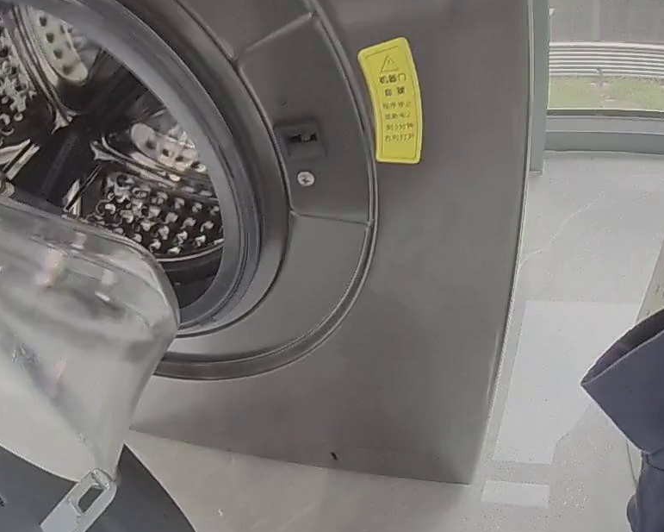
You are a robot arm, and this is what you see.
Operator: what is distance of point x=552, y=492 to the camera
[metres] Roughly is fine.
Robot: 0.48
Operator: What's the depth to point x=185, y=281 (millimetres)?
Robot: 380
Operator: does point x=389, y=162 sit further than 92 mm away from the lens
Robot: yep
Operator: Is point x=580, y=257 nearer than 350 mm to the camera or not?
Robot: nope
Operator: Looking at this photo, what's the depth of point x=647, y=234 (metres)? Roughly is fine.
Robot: 0.73
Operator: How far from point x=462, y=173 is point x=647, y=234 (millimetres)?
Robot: 726
